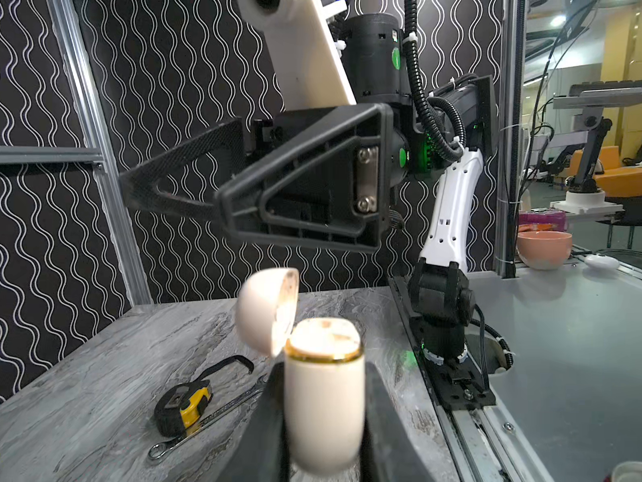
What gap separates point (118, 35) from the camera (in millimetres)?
651

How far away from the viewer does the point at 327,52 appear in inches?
5.27

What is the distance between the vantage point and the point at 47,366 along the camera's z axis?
59.9 centimetres

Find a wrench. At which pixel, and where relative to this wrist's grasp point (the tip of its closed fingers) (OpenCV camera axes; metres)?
(208,421), offset (-0.161, 0.190, 0.302)

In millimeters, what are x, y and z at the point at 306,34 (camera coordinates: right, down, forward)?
(-7, -99, 133)

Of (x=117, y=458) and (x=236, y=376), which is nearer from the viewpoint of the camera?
(x=117, y=458)

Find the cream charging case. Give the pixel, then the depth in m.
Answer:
(325, 396), 0.066 m

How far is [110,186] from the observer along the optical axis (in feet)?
2.44

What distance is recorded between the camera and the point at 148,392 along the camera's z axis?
1.541 ft

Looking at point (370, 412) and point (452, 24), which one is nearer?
point (370, 412)

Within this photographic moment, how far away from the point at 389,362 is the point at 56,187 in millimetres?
808

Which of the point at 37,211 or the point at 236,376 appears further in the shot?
the point at 37,211

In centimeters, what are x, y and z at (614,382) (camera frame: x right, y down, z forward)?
(40.5, 18.2, 37.1)

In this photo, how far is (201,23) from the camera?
61.3 cm

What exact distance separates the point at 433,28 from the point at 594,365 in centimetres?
65.6

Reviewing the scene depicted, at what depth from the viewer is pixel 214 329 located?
0.62 meters

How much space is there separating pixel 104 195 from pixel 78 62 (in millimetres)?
308

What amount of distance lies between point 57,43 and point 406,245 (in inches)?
38.58

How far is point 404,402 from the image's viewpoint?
38.9cm
